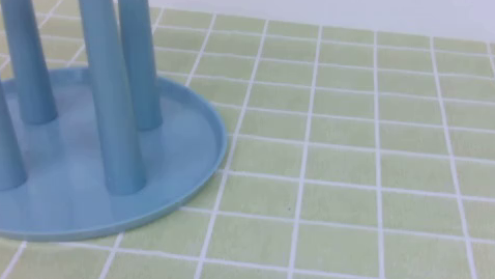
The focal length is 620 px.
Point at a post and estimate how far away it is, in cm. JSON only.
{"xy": [28, 62], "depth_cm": 41.3}
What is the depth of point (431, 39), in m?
0.578
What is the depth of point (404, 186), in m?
0.409
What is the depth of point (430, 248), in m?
0.364
